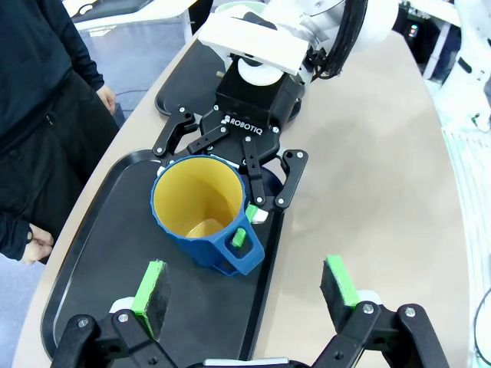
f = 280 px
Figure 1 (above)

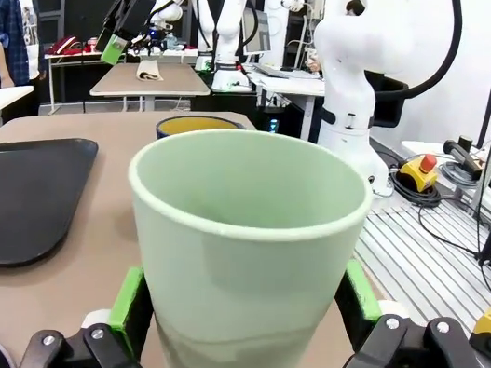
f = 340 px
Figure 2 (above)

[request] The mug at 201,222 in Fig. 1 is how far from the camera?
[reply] 12.3 inches from the camera.
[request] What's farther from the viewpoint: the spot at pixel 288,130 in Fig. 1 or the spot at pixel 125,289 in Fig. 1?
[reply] My answer is the spot at pixel 288,130 in Fig. 1.
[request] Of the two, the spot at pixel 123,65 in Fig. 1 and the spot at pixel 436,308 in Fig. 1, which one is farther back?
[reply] The spot at pixel 123,65 in Fig. 1 is more distant.
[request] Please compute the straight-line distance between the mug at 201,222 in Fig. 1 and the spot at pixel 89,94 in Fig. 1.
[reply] Just about 16.7 inches.
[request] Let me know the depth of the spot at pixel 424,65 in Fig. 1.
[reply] I'd say 73.2 inches.
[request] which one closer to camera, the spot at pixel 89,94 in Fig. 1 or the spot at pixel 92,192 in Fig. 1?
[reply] the spot at pixel 92,192 in Fig. 1
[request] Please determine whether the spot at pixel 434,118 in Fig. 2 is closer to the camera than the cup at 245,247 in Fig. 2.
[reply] no
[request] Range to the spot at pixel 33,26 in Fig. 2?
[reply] Looks like 67.8 inches.
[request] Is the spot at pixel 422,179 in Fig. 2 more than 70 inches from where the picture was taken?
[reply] no
